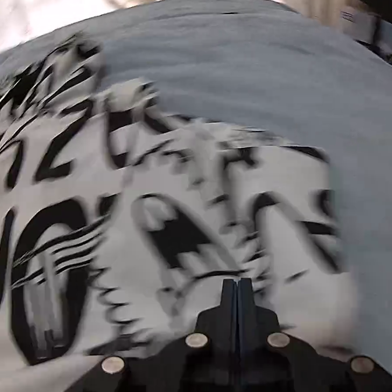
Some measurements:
[request] For point [226, 20] and the jacket at [62, 221], which is farther from the camera? Format: JSON
[reply] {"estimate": "point [226, 20]"}
[request] In this picture, how far from the camera is point [58, 27], in centimetres? Format: JSON
[reply] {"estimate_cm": 89.9}
[request] How far back from point [264, 359] is point [32, 137] along the optical axis, in centimetres? Format: JSON
[reply] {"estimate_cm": 14.6}
[request] Can you tell how far point [40, 293] is from the camera, in centimetres? Format: JSON
[reply] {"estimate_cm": 12.9}
